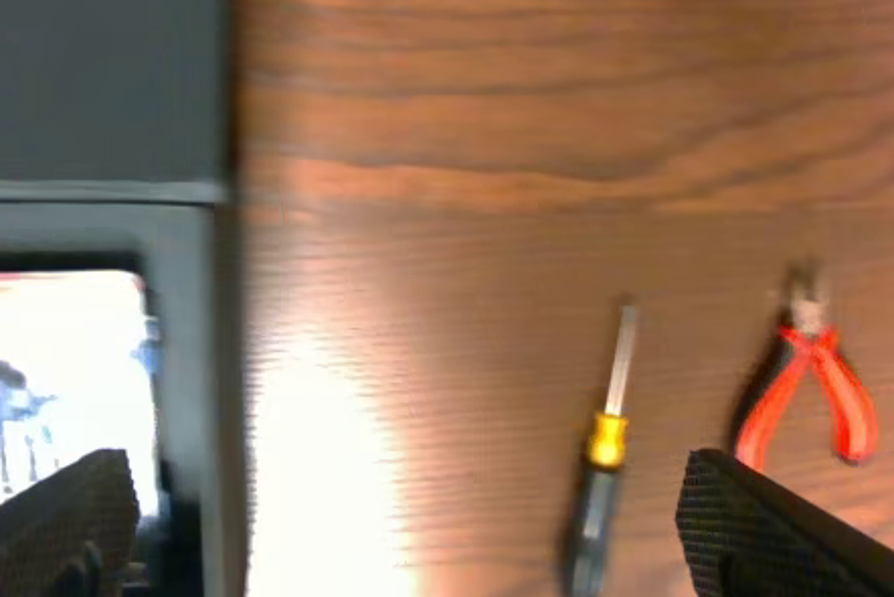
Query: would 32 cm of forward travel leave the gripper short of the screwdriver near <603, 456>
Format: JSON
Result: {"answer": false}
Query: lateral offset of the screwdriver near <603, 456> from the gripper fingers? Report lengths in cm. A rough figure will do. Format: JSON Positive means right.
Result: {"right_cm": 9}
